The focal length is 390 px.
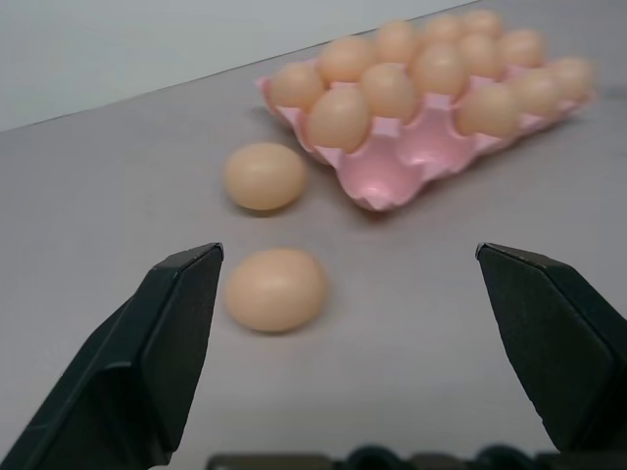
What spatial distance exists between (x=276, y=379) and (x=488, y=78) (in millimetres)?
241

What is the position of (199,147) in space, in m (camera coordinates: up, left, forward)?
(0.060, 0.076, 0.257)

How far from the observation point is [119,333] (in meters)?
0.063

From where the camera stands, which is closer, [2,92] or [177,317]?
[177,317]

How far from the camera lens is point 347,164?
0.226m

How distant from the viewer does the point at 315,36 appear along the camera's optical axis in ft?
1.210

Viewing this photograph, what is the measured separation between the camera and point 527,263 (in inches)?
3.23

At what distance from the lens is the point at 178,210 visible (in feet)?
0.722

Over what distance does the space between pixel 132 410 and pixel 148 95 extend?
29.0cm

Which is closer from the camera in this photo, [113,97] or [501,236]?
[501,236]

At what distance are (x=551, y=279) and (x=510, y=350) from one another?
2.3 cm

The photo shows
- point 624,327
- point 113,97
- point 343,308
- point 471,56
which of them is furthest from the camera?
point 113,97

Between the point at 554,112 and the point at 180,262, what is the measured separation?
0.286 meters

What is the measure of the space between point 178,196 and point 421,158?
0.149m

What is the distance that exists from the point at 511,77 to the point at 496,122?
0.055m

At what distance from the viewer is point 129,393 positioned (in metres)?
0.060

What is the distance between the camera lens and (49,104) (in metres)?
0.304

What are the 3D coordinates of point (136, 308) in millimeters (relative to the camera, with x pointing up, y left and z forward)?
(-13, 31, 67)

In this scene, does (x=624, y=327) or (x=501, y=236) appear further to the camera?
(x=501, y=236)

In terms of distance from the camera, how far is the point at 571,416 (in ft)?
0.221

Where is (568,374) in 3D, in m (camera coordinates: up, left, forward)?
(-0.025, -0.046, 0.068)

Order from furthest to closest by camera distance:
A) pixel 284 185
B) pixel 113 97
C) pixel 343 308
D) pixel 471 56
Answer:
pixel 113 97 → pixel 471 56 → pixel 284 185 → pixel 343 308

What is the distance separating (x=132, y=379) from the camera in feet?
0.193
